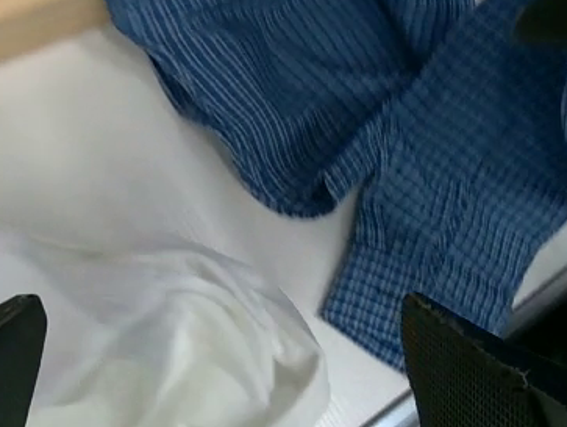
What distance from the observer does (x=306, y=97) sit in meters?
0.40

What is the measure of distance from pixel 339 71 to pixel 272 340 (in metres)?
0.21

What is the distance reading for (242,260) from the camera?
35.8 cm

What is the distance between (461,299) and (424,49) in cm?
16.3

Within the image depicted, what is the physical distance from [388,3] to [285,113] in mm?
102

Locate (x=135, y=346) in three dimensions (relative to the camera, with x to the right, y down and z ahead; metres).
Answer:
(-0.054, 0.048, 0.216)

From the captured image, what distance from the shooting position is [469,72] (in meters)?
0.39

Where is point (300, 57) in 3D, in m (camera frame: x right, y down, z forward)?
(0.010, -0.101, 0.403)

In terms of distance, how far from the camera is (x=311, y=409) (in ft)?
0.83

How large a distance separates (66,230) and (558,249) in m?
0.34

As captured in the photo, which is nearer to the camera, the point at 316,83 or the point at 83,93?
the point at 83,93

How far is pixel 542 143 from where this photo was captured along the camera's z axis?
421 mm

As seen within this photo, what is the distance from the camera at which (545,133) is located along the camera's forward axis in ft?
1.36

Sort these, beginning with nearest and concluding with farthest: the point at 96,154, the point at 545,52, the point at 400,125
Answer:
1. the point at 96,154
2. the point at 545,52
3. the point at 400,125

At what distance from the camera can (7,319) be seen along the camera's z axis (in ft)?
0.39

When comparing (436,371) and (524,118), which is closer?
(436,371)

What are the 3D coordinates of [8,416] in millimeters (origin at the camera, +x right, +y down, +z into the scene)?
(-57, 42, 119)

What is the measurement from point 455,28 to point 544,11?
150 millimetres

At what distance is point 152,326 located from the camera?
223mm

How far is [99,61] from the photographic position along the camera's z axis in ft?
1.16

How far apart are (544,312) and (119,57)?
32.3cm

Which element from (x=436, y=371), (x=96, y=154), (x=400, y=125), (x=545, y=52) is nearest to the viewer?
(x=436, y=371)
